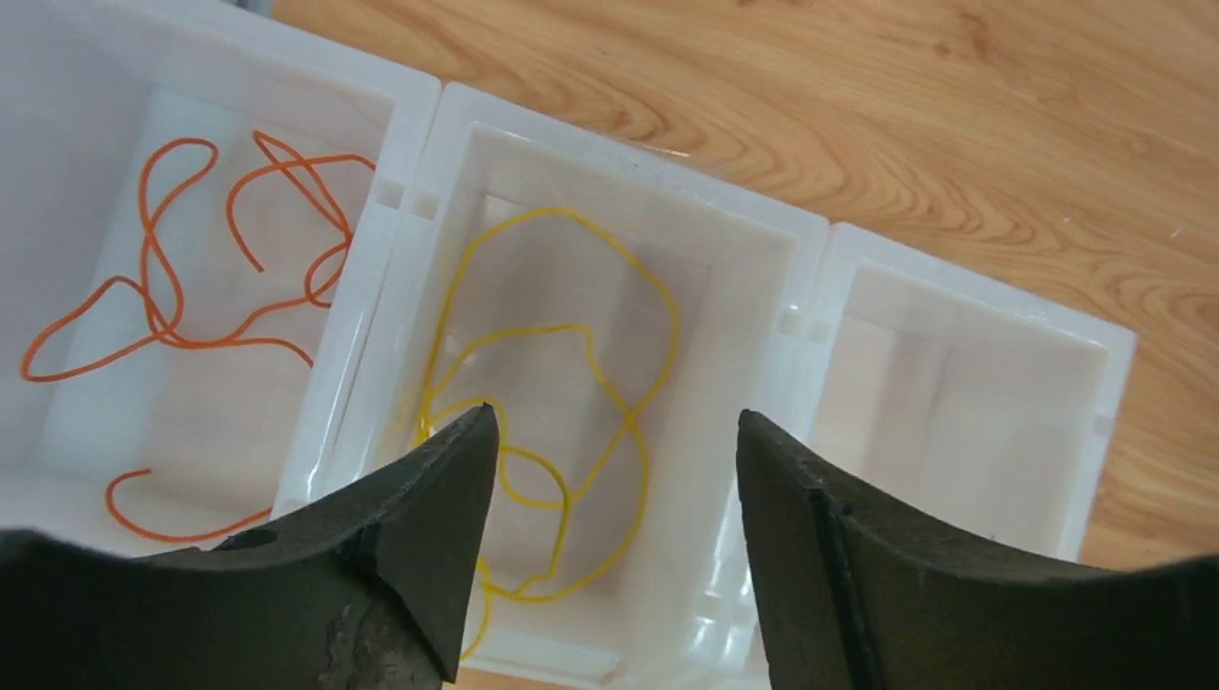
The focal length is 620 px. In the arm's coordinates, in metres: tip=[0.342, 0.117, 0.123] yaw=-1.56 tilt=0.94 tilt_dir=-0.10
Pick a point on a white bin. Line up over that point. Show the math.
White bin: pixel (128, 72)
Where the gripper would land: (576, 403)
Gap right in the picture ≈ -0.153 m
Gap up in the picture ≈ 0.110 m
Picture right, in the arm's axes = (cos(yaw), sin(yaw)) = (cos(-1.56), sin(-1.56)) = (0.011, -1.000)
Picture up, in the arm's axes = (-sin(yaw), cos(yaw)) = (1.000, 0.011)
Move = gap right · picture right + gap up · picture up = -0.153 · (0.011, -1.000) + 0.110 · (1.000, 0.011) = (0.108, 0.154) m
New position = tip + move = (0.342, 0.117) + (0.108, 0.154) = (0.450, 0.271) m
Distance to move = √(0.108² + 0.154²) = 0.188 m
Lined up to begin with (within 0.02 m)? 0.188 ≥ 0.02, so no
